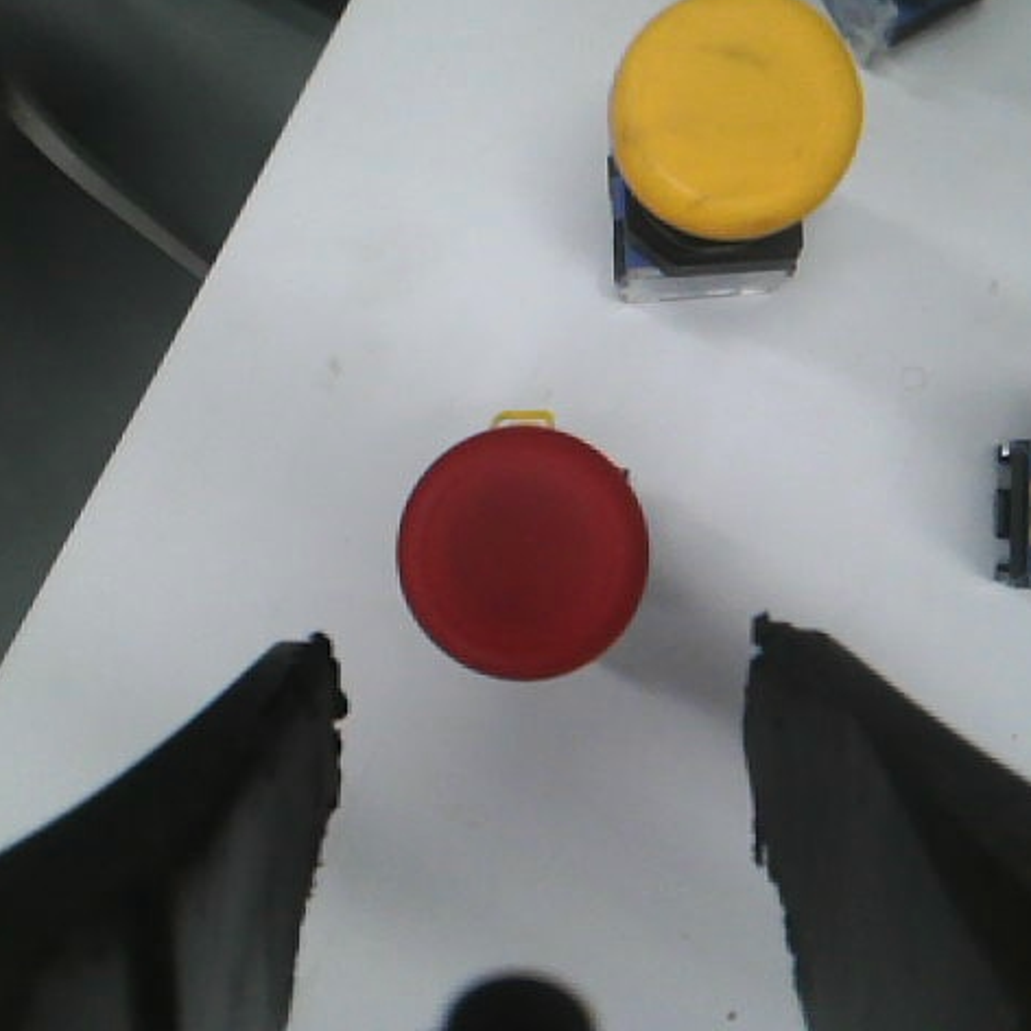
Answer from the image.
The Euclidean distance from the red button at (525,538) to the yellow button at (739,92) measures seven centimetres.
The physical width of the red button at (525,538) comes out to four centimetres.
